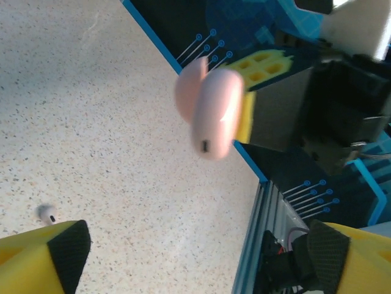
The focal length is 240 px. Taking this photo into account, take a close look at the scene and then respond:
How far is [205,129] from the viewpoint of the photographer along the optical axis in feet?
0.357

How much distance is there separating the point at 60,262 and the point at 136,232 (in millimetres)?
271

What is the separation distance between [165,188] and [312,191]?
20.20 inches

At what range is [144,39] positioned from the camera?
0.621 metres

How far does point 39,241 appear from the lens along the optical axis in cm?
7.4

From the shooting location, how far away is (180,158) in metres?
0.482

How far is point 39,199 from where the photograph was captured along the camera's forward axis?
10.43 inches

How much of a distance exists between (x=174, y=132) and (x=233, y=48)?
12.09 inches

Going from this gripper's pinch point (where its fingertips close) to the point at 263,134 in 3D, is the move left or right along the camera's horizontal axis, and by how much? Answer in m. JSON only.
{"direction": "right", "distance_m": 0.041}

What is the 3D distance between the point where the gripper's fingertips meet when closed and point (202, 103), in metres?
0.056

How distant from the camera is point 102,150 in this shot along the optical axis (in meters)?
0.358

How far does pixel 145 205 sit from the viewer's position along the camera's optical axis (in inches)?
14.39

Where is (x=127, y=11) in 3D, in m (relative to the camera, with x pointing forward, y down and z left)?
(0.628, -0.358, 0.183)

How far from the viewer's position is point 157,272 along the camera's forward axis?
323 mm

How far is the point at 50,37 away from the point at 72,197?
0.924 ft

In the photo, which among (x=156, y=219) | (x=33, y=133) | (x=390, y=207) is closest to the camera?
(x=33, y=133)

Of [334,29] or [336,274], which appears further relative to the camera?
[334,29]

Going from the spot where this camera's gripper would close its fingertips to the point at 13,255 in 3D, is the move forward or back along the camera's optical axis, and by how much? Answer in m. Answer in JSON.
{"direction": "back", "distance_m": 0.023}

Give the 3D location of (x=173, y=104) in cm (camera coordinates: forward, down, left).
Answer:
(56.6, -10.0, 5.3)

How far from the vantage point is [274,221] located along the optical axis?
638 mm

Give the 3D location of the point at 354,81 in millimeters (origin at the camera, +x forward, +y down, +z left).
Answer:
(134, -37, -91)

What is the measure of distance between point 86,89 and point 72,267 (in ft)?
1.203

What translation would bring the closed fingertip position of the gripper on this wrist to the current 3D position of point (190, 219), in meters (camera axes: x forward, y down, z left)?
(0.324, 0.092, 0.010)

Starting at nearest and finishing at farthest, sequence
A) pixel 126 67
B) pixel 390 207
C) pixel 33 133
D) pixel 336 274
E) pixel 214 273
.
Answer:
pixel 336 274 < pixel 33 133 < pixel 214 273 < pixel 126 67 < pixel 390 207

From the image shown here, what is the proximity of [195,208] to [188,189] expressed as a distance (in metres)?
0.038

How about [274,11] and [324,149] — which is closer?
[324,149]

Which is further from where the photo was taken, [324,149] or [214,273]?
[214,273]
